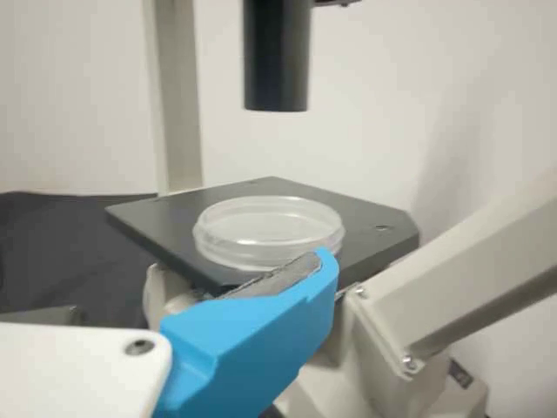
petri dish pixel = (268, 228)
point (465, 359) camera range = 35.2 centimeters.
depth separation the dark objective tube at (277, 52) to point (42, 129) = 65.6 centimeters.
